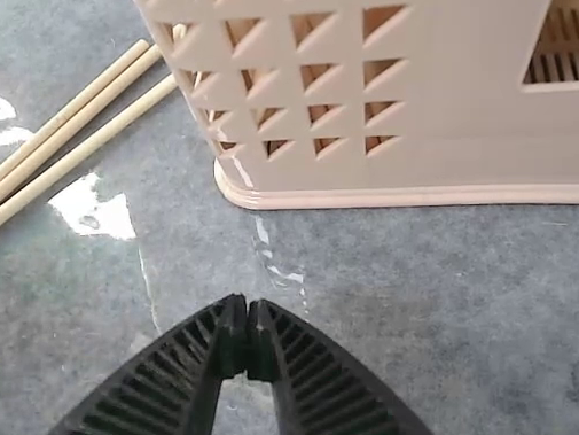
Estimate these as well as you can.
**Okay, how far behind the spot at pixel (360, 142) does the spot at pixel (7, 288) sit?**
3.8 centimeters.

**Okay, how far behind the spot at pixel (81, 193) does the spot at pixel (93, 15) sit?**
5.3 centimeters.

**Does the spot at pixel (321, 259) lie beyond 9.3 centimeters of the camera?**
Yes.

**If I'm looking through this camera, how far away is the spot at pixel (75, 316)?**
18.3 centimeters.

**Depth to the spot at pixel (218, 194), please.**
19.9 centimeters.

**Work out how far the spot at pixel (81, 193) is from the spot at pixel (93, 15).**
10.6 centimeters.

